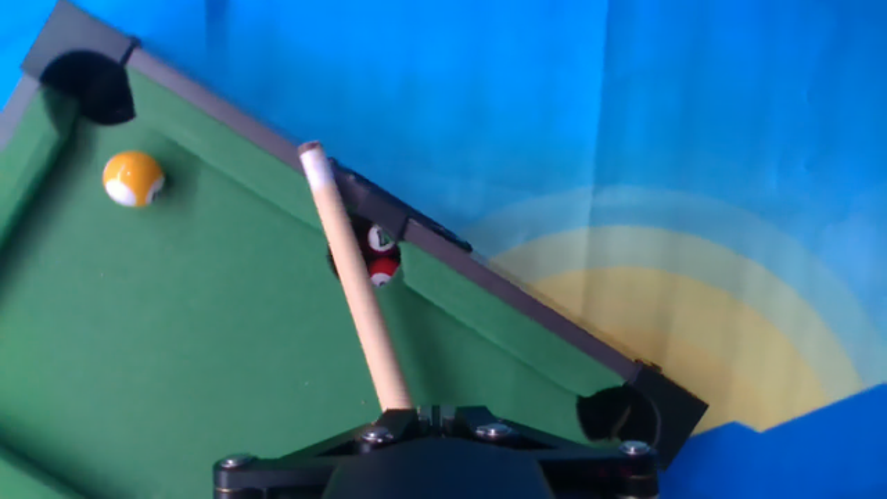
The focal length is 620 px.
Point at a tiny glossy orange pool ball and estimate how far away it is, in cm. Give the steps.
Pixel: (135, 176)
Edges: (133, 151), (133, 207)
Span in the image = 207 - 151 = 56 px
Actual span: about 2.5 cm
Depth = focal length * actual span / span in the image = 620 * 2.5 / 56 = 27.7 cm
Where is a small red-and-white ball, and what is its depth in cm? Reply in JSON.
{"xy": [383, 269], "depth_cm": 32.9}
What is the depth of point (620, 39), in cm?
35.4
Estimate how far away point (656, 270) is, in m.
0.365
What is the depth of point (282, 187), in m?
0.289
